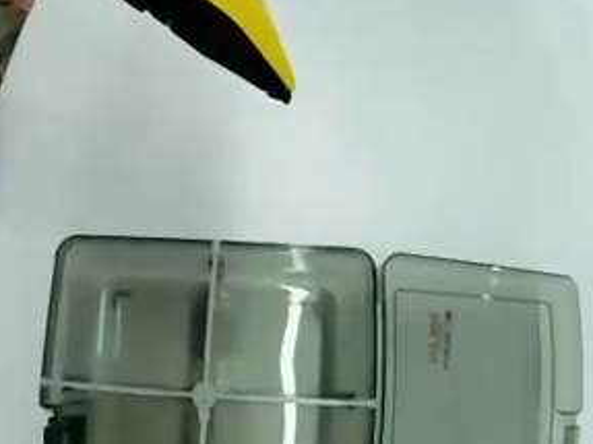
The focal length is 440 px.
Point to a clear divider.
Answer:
(205, 335)

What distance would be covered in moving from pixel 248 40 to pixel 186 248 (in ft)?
0.24

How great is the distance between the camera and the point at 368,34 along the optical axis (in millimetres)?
266

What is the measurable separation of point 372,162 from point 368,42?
0.09m

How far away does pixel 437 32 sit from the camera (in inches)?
11.05

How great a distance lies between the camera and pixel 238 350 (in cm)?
18.0

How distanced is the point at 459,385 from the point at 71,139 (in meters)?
0.22

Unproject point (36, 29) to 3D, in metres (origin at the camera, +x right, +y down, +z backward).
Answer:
(-0.162, -0.139, -0.237)

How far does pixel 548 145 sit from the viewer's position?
0.855 ft

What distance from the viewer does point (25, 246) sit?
0.18m

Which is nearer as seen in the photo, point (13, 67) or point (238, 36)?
point (238, 36)

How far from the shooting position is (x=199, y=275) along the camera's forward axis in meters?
0.19

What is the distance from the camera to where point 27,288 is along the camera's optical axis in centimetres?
17.5

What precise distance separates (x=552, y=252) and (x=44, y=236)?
278mm

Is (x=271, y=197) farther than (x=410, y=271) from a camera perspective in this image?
Yes

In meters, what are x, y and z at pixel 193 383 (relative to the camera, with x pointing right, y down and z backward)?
(-0.042, 0.068, -0.171)

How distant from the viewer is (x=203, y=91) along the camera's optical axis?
22.9 cm
